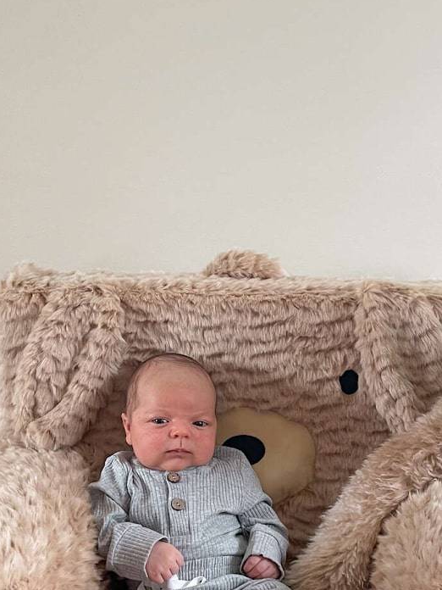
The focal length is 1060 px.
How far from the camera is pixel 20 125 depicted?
2.19m

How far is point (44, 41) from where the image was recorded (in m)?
2.18

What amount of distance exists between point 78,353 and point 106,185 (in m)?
0.43

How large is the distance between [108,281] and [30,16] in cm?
59

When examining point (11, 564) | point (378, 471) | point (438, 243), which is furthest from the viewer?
point (438, 243)

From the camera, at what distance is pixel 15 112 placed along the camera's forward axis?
86.1 inches

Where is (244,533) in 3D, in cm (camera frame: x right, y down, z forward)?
(4, 42, 183)

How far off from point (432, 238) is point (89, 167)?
70 centimetres

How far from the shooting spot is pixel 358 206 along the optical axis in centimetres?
216

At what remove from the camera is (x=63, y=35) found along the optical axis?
218cm

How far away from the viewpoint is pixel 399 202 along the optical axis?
7.06ft

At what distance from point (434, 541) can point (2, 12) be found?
4.41ft

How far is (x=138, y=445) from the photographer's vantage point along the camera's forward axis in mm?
1854

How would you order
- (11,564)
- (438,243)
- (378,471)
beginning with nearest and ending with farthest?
(11,564)
(378,471)
(438,243)

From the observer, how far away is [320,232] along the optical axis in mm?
2166

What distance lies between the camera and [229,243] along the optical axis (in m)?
2.19

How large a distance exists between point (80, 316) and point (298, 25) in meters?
0.74

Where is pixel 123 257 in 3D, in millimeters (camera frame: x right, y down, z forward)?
(-195, -72, 2194)

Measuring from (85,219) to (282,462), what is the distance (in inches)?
25.3

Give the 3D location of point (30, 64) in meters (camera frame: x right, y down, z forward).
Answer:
(-0.36, -0.44, 2.18)

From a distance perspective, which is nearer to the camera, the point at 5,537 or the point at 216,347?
the point at 5,537

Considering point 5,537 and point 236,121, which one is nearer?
point 5,537

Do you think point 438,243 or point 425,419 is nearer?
point 425,419
